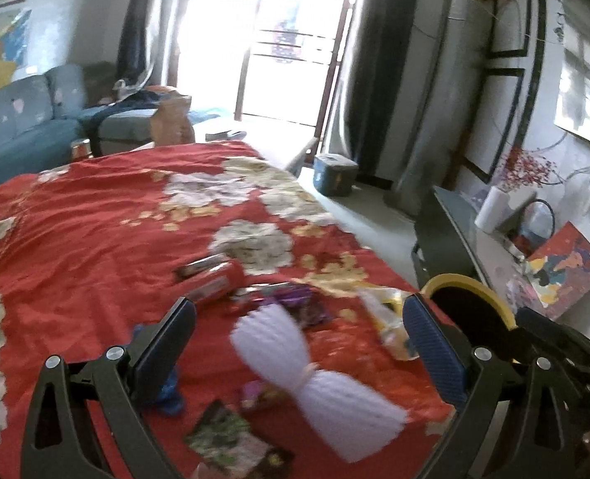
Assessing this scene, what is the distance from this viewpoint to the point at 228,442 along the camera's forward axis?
0.137m

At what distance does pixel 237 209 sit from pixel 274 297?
0.184m

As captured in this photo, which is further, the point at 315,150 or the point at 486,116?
the point at 315,150

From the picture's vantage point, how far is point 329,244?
354 millimetres

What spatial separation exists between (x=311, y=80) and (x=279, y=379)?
234.8cm

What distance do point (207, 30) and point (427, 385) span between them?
283.1 cm

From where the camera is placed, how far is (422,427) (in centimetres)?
16.0

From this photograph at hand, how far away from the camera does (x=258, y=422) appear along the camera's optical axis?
0.160 m

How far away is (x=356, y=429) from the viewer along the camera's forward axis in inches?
5.24

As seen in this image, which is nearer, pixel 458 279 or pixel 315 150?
pixel 458 279

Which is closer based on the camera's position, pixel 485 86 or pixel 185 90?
pixel 485 86

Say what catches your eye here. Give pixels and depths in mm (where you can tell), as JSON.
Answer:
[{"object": "purple wrapper", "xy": [296, 303], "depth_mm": 240}, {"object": "paper roll", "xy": [491, 212], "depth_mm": 836}, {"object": "glass-topped side table", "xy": [487, 249]}, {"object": "yellow-white bag", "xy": [388, 324], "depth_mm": 242}, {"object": "red packet", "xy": [218, 278], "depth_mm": 250}, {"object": "dark green packet", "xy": [238, 452]}]

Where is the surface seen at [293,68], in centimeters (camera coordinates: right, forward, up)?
(-1.8, 192.0, 153.3)

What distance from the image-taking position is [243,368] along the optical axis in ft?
0.652

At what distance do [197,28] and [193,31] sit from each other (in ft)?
0.202

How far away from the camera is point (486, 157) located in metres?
1.245

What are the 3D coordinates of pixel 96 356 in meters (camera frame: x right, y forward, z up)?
(-0.178, 0.160, -0.107)

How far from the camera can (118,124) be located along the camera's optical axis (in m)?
1.316
